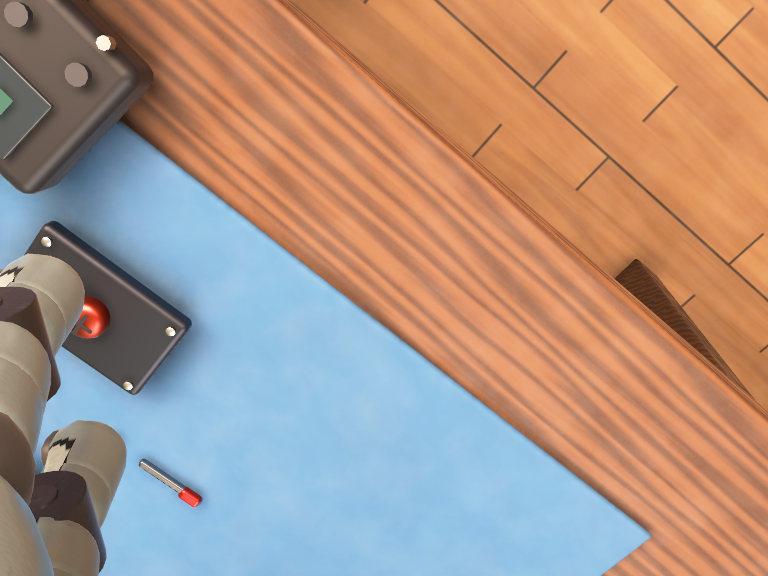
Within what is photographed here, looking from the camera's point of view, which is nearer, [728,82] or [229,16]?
[229,16]

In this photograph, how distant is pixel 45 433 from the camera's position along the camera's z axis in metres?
0.659

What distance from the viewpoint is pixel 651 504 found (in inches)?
25.51

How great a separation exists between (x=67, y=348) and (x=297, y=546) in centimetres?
28.8

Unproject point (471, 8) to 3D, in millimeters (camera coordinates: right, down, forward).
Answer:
(147, -471, 1185)

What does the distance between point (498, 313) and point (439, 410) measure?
0.103m

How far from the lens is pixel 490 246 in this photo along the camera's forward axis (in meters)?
0.567

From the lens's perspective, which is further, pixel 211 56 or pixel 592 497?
pixel 592 497

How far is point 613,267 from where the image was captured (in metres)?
1.337

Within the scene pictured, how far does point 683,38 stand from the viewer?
46.38 inches

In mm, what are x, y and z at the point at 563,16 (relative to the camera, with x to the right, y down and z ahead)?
(301, -455, 1179)

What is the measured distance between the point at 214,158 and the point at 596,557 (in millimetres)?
502

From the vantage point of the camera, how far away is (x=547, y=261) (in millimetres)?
568

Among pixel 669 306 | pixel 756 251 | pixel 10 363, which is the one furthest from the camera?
pixel 756 251

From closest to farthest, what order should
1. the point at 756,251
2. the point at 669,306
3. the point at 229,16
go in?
the point at 229,16
the point at 669,306
the point at 756,251

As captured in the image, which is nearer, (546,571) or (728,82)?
(546,571)

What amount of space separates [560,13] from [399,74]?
0.287 metres

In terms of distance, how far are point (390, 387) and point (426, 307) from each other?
0.261ft

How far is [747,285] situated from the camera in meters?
1.330

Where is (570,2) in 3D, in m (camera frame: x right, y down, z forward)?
(0.310, -0.475, 1.170)

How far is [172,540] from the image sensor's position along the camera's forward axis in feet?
2.286

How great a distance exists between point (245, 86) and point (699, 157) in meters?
0.980

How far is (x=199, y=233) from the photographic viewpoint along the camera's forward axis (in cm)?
57.3
